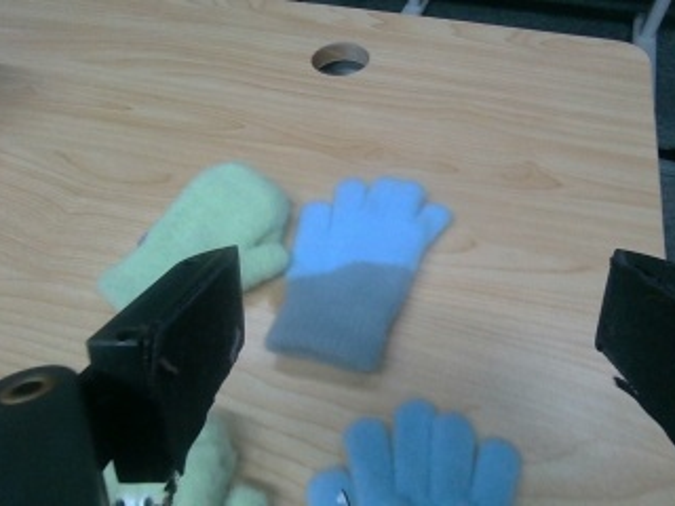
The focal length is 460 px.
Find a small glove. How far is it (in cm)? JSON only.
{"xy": [368, 237], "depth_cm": 26.2}
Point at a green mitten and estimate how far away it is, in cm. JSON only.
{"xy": [228, 211], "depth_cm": 26.2}
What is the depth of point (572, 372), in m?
0.224
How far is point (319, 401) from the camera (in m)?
0.220
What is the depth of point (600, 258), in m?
0.262
